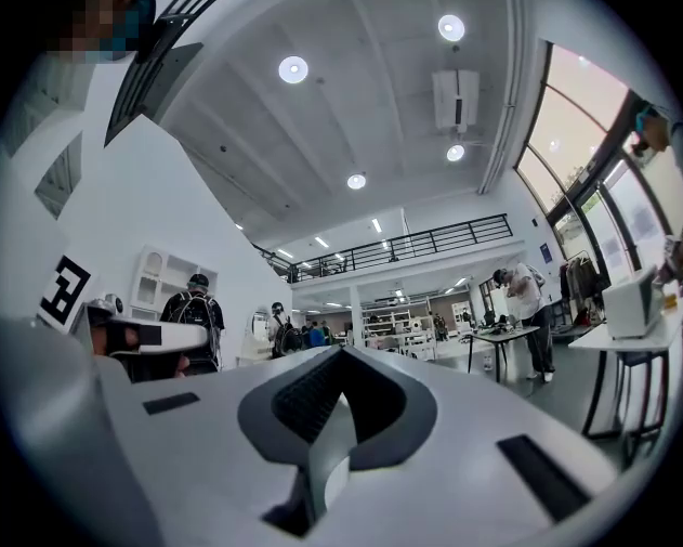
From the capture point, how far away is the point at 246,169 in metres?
4.801

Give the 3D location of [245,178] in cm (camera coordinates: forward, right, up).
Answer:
(510.0, -363.1, 357.1)

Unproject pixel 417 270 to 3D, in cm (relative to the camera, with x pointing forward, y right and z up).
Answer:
(437.9, 214.0, 8.6)

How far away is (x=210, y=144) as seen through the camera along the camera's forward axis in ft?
11.843

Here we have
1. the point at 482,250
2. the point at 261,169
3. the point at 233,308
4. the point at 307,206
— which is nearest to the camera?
the point at 233,308

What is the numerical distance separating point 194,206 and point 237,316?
176.0 centimetres

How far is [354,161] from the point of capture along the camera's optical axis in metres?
4.822

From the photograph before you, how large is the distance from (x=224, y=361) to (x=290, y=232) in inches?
240.24

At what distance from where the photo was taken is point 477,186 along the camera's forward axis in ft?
13.432

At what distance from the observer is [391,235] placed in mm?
7974

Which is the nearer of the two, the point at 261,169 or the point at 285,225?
the point at 261,169

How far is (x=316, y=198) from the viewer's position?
20.931 feet

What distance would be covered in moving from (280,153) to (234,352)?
5697mm

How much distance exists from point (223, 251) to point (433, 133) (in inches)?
238.14

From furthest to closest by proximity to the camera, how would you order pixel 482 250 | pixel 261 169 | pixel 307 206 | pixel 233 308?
pixel 307 206 > pixel 261 169 > pixel 482 250 > pixel 233 308

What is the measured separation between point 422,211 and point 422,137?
2495 millimetres

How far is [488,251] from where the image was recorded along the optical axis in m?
3.537

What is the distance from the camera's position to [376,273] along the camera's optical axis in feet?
15.921

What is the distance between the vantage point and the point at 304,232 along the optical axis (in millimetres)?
6758

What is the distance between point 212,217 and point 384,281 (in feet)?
14.425

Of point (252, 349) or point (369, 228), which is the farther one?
point (369, 228)

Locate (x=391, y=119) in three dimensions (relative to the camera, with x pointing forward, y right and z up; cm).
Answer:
(343.8, 140.0, 430.1)
